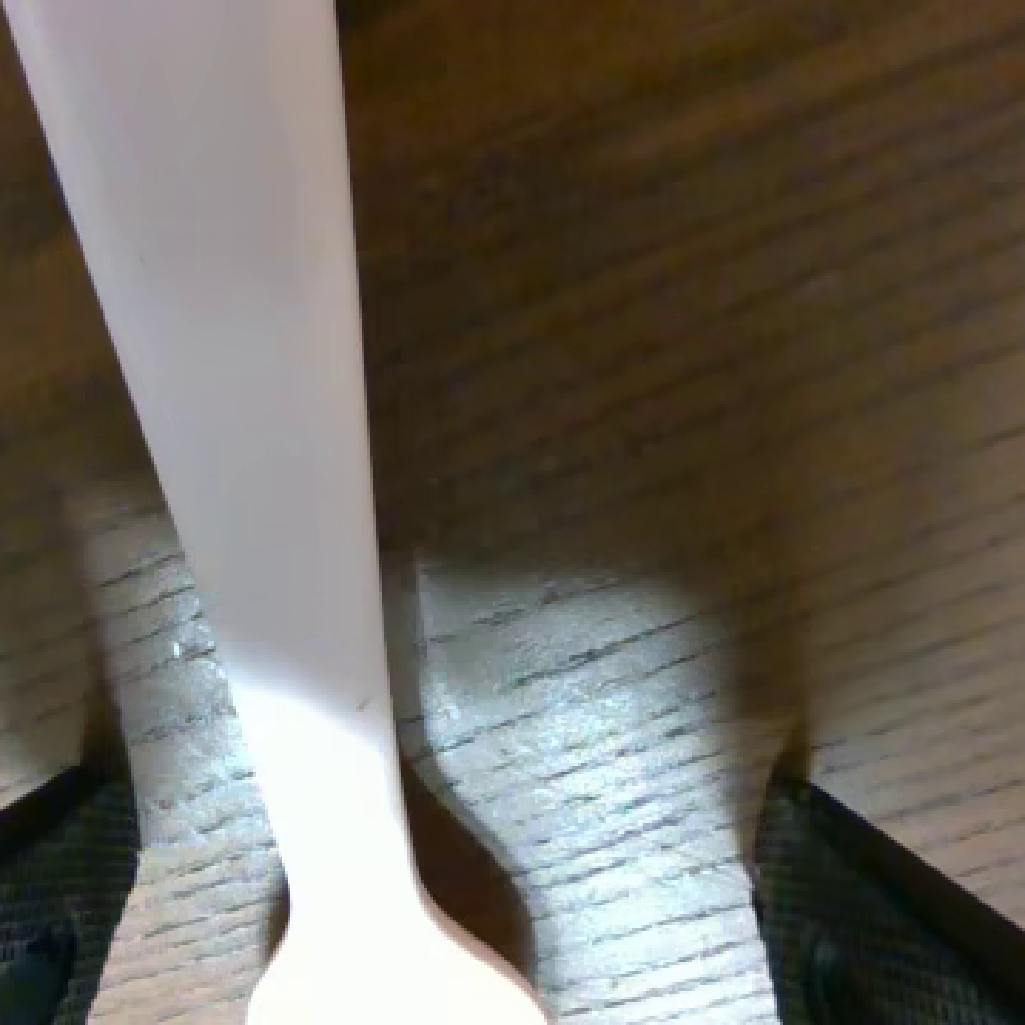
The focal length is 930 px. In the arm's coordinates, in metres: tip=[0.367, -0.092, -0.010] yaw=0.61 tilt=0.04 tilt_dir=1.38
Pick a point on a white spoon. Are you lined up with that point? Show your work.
White spoon: at (183, 86)
Where the gripper would land: (436, 847)
Gap right in the image ≈ -0.016 m
Gap up in the image ≈ 0.071 m
Image right, in the arm's axes = (cos(yaw), sin(yaw)) = (cos(0.61), sin(0.61)) = (0.820, 0.573)
Image up, in the arm's axes = (-sin(yaw), cos(yaw)) = (-0.573, 0.820)
Move = gap right × image right + gap up × image up = -0.016 × (0.820, 0.573) + 0.071 × (-0.573, 0.820) = (-0.054, 0.049) m
Goal = tip + move = (0.367, -0.092) + (-0.054, 0.049) = (0.313, -0.043) m
Length of the move = √((-0.054)² + 0.049²) = 0.073 m
Lined up (within 0.02 m)? 0.073 ≥ 0.02, so no
